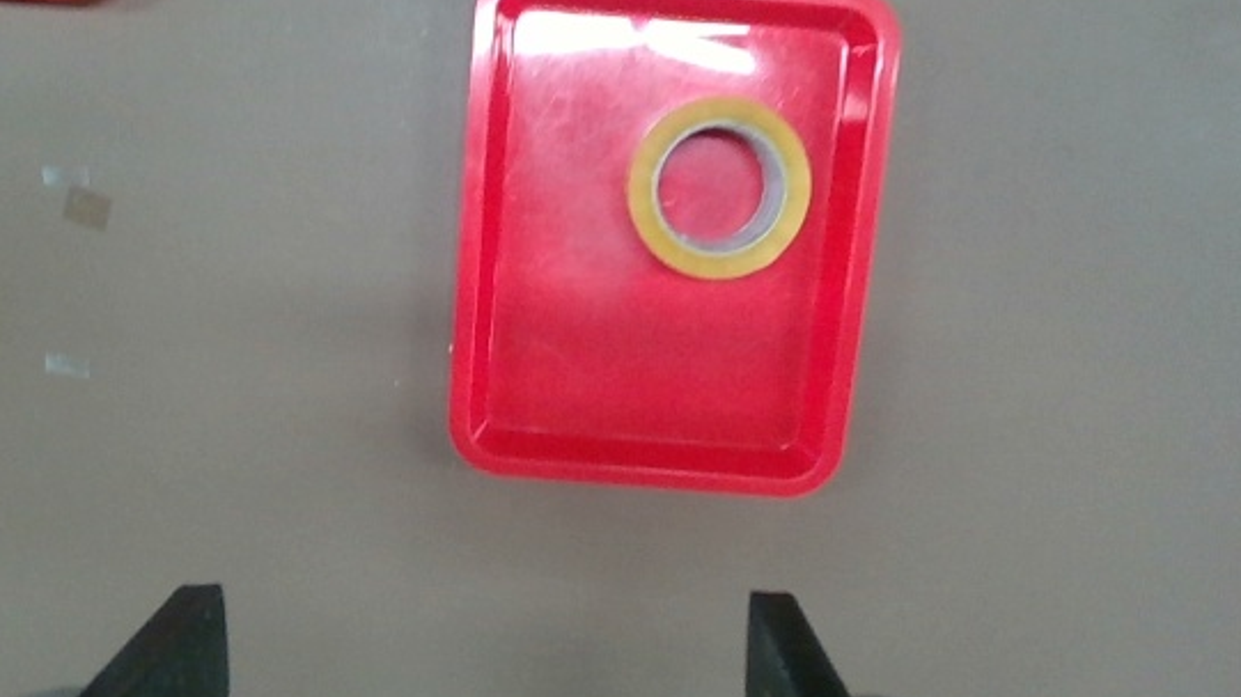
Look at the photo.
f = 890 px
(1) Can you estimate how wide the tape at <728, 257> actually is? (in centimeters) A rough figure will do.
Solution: 11 centimetres
